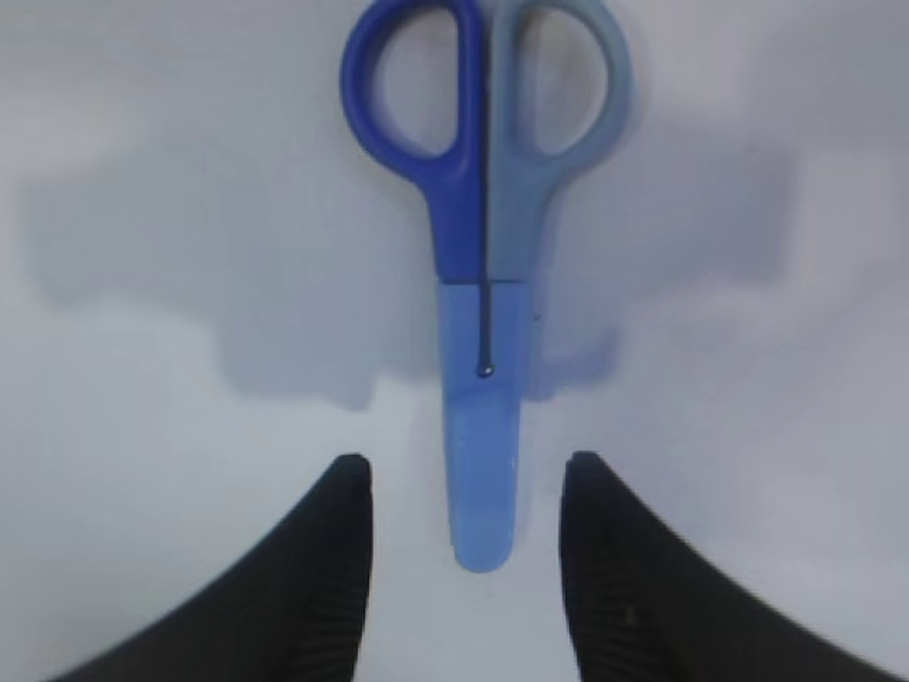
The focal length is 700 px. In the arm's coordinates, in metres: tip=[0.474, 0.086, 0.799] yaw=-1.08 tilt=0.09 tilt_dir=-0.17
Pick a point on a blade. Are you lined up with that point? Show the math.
Blade: pixel (480, 405)
Going straight down, the gripper lands at: (459, 429)
Offset right in the image ≈ 0.005 m
Offset up in the image ≈ 0.005 m
Image right, in the arm's axes = (cos(yaw), sin(yaw)) = (cos(-1.08), sin(-1.08)) = (0.471, -0.882)
Image up, in the arm's axes = (-sin(yaw), cos(yaw)) = (0.882, 0.471)
Move = offset right × image right + offset up × image up = 0.005 × (0.471, -0.882) + 0.005 × (0.882, 0.471) = (0.007, -0.002) m
Target = tip + move = (0.474, 0.086) + (0.007, -0.002) = (0.481, 0.084) m
Length of the move = √(0.007² + (-0.002)²) = 0.007 m
Lined up (within 0.02 m)? 0.007 < 0.02, so yes
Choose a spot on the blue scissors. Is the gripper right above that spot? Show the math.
Blue scissors: pixel (490, 185)
Going straight down, the gripper lands at: (459, 429)
Offset right in the image ≈ 0.006 m
Offset up in the image ≈ 0.050 m
Image right, in the arm's axes = (cos(yaw), sin(yaw)) = (cos(-1.08), sin(-1.08)) = (0.471, -0.882)
Image up, in the arm's axes = (-sin(yaw), cos(yaw)) = (0.882, 0.471)
Move = offset right × image right + offset up × image up = 0.006 × (0.471, -0.882) + 0.050 × (0.882, 0.471) = (0.047, 0.018) m
Target = tip + move = (0.474, 0.086) + (0.047, 0.018) = (0.521, 0.104) m
Length of the move = √(0.047² + 0.018²) = 0.050 m
Lined up (within 0.02 m)? 0.050 ≥ 0.02, so no
